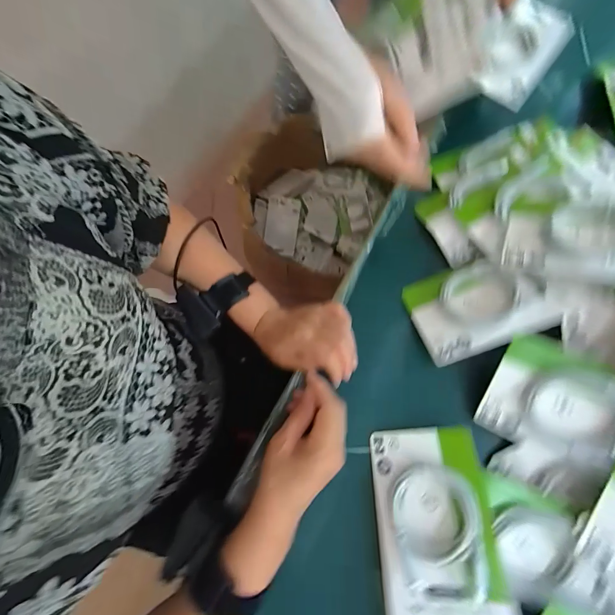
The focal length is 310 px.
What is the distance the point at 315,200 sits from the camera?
3.286 ft

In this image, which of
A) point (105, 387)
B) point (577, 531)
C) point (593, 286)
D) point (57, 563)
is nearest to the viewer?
point (57, 563)

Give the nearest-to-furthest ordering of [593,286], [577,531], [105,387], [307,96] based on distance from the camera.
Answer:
1. [105,387]
2. [577,531]
3. [593,286]
4. [307,96]

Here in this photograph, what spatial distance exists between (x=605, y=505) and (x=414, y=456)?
0.513 feet

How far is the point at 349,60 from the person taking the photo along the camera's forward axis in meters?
0.267

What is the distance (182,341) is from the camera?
16.31 inches

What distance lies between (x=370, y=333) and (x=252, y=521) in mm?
271

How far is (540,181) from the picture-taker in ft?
1.200

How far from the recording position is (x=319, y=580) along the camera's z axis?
528 millimetres

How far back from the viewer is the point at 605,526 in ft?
0.849

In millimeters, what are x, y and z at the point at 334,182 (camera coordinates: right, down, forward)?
(90, -419, 1022)

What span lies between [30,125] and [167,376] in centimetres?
20.6

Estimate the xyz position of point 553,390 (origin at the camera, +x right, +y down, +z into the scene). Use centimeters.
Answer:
(24.9, 8.4, 31.0)

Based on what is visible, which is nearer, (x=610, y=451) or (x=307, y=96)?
(x=610, y=451)

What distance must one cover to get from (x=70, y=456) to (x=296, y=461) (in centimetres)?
16.3

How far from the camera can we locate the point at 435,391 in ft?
1.254

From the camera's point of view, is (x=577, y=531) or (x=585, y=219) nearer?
(x=577, y=531)

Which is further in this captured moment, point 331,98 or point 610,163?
point 610,163

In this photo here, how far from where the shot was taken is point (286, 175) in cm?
106.7

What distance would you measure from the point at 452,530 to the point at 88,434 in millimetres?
312

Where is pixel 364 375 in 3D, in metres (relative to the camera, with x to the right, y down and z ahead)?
(0.079, 0.093, 0.422)

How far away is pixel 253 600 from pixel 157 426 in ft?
0.542

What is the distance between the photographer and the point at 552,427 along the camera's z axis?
307mm
